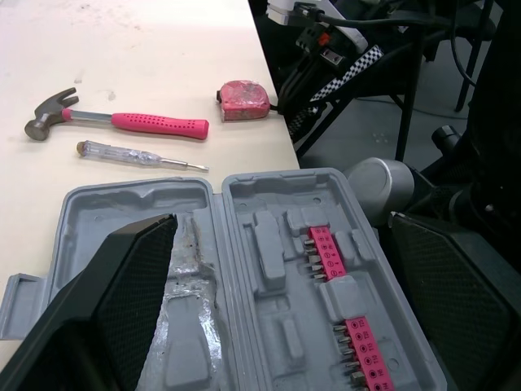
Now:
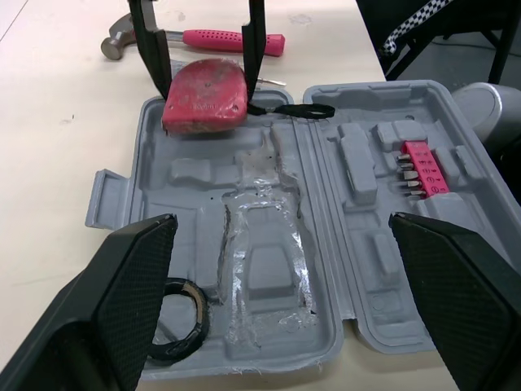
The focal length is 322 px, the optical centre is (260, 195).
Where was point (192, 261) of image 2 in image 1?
hidden
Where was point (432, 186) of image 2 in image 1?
[332, 269]
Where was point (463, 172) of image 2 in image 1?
[357, 254]
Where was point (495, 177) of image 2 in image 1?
[381, 260]
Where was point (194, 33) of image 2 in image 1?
[122, 117]
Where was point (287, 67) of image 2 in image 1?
[211, 149]
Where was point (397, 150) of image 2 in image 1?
[304, 234]
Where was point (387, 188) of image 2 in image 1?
[296, 270]
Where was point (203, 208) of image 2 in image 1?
hidden
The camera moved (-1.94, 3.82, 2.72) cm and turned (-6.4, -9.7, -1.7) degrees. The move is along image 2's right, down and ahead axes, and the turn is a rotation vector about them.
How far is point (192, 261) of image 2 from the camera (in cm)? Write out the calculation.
Same point in image 1: hidden, so can't triangulate
Depth ≈ 19.7 cm
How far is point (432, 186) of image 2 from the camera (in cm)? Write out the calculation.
Same point in image 1: (332, 269)
Lens distortion: small
With the camera's turn undone = (332, 269) rotated by (6.4, 9.7, 1.7) degrees = (388, 238)
Disparity in y = 238 − 186 = 52 px
Pixels from centre = 238 − 195 = 43 px
Depth = (focal length × move down − pixels from centre × move ahead) / disparity = (322 × 3.82 − 43 × 2.72) / 52 = (1230.04 − 116.96) / 52 = 1113.08 / 52 = 21.4 cm
